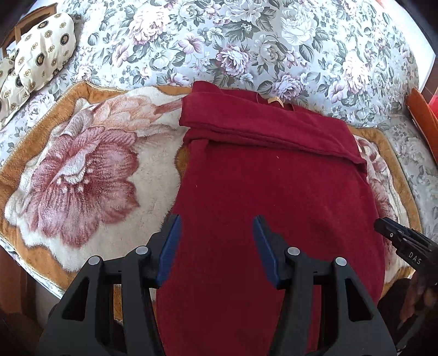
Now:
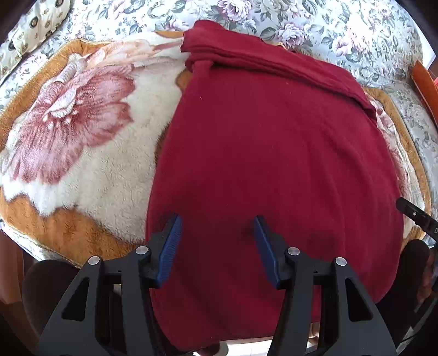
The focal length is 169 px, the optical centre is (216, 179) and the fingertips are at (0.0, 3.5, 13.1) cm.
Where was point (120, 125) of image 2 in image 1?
[129, 209]
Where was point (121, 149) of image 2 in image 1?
[132, 231]
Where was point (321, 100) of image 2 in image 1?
[309, 169]
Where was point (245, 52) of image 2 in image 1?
[239, 125]
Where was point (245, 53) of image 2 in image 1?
[239, 127]
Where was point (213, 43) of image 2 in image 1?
[209, 117]
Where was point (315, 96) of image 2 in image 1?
[304, 166]
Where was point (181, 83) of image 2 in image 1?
[179, 165]
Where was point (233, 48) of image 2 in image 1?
[227, 121]
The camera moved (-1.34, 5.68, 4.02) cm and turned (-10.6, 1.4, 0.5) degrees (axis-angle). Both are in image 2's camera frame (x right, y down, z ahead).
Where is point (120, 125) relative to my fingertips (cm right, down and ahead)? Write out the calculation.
Same point in image 1: (129, 209)
Lens distortion: too large to triangulate
Depth ≈ 14.5 cm
Right of the camera ≈ -9.8 cm
Down from the camera ≈ -5.4 cm
From the fingertips = (right, down, depth) − fingertips = (-9.8, -5.4, 14.5) − (0.0, 3.5, 13.1) = (-9.8, -8.9, 1.4) cm
Between the fingers? no
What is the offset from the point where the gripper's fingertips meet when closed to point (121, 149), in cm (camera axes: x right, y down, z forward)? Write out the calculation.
Same point in image 1: (132, 231)
Lens distortion: too large to triangulate
Depth ≈ 13.7 cm
Right of the camera ≈ -8.9 cm
Down from the camera ≈ -2.8 cm
From the fingertips = (right, down, depth) − fingertips = (-8.9, -2.8, 13.7) − (0.0, 3.5, 13.1) = (-8.9, -6.3, 0.6) cm
Between the fingers? no
